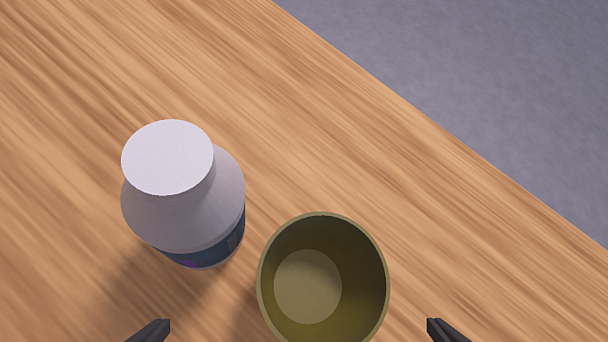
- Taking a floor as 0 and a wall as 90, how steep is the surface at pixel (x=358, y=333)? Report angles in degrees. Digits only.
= 85
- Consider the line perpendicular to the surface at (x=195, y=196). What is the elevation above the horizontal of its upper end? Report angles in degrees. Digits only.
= 1
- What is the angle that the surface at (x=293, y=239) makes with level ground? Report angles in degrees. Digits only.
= 74
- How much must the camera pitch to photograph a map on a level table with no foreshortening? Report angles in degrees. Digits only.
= 26
